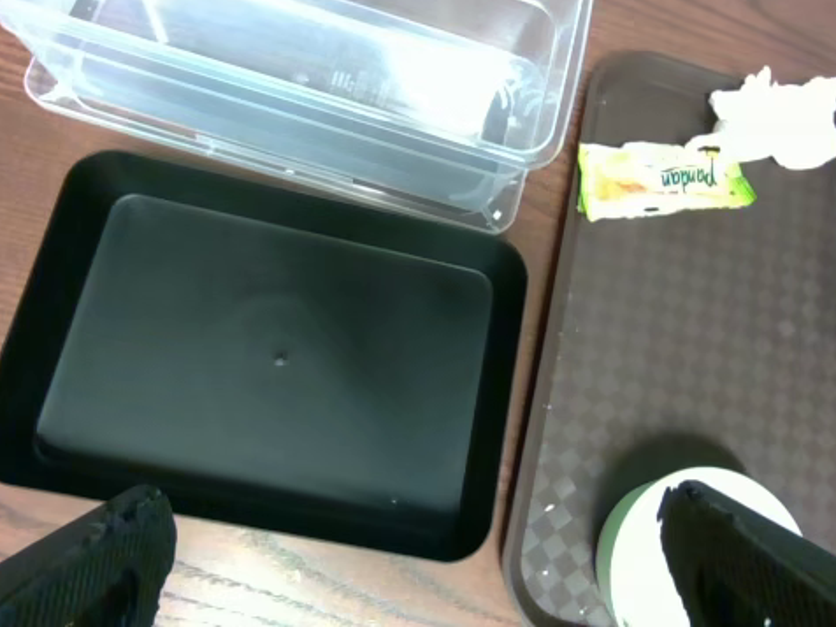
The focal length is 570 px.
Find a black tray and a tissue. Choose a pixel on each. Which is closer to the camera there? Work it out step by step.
Black tray: pixel (259, 353), depth ≈ 34.4 cm
Tissue: pixel (773, 116), depth ≈ 40.8 cm
Depths: 34.4 < 40.8
Answer: black tray
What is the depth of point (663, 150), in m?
0.41
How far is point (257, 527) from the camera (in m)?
0.30
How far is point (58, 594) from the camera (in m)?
0.07
